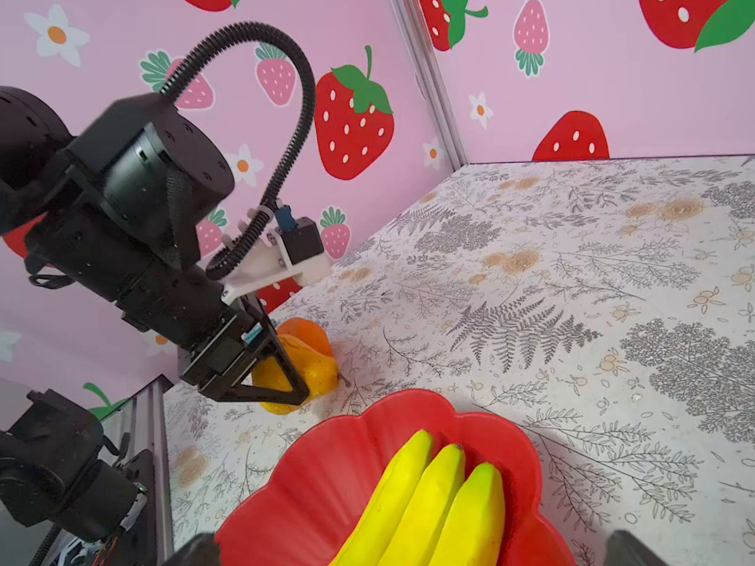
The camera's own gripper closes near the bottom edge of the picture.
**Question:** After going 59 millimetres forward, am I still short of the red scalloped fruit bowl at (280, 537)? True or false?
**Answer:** true

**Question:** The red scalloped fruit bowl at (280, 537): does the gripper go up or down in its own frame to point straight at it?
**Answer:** down

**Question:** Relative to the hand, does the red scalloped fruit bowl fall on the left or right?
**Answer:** left

